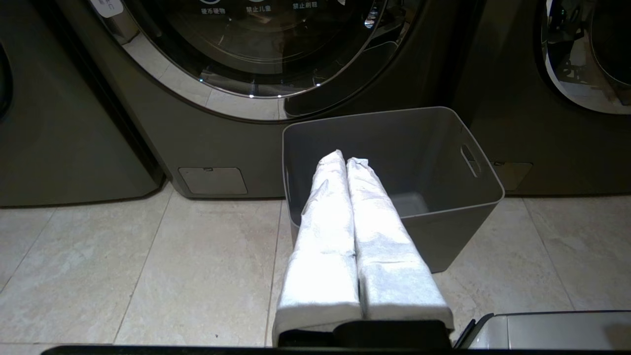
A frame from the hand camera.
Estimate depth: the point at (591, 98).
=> 24.2 inches
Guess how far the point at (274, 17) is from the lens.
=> 21.4 inches
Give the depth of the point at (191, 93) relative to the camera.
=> 24.8 inches
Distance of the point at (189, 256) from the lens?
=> 33.0 inches
